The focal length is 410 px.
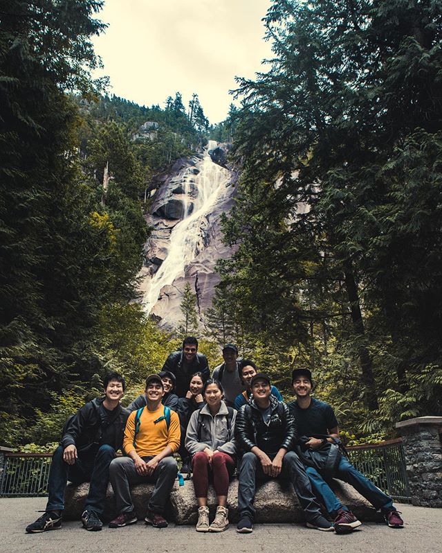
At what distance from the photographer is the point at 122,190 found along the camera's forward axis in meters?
35.4

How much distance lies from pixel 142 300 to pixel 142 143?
90.8 ft

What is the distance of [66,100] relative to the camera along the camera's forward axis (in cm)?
1431

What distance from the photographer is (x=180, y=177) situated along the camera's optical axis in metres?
56.0

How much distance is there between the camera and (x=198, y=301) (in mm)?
35278

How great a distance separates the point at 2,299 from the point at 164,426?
7949 millimetres

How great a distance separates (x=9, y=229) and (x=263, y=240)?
930cm

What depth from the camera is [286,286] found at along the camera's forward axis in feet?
40.7

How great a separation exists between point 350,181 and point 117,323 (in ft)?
41.9

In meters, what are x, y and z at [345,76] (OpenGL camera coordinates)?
(3.56, 5.70, -11.64)

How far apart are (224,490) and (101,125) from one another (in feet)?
154

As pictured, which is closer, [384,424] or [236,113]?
[384,424]

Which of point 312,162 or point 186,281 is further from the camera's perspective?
point 186,281

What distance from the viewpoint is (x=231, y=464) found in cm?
447

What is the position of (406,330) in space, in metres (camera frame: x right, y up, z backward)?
(4.02, -1.16, -8.82)

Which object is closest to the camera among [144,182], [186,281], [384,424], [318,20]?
[384,424]

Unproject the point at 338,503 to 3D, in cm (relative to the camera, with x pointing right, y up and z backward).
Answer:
(115, -221, -397)

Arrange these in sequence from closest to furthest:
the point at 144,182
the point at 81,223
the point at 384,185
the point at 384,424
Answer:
the point at 384,424
the point at 384,185
the point at 81,223
the point at 144,182

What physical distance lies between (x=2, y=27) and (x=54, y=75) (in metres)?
1.88

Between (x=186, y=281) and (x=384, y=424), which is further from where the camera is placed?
(x=186, y=281)

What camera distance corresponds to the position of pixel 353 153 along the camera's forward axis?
37.2ft

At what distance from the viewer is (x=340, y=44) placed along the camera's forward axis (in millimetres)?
11243

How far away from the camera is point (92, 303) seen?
14276mm
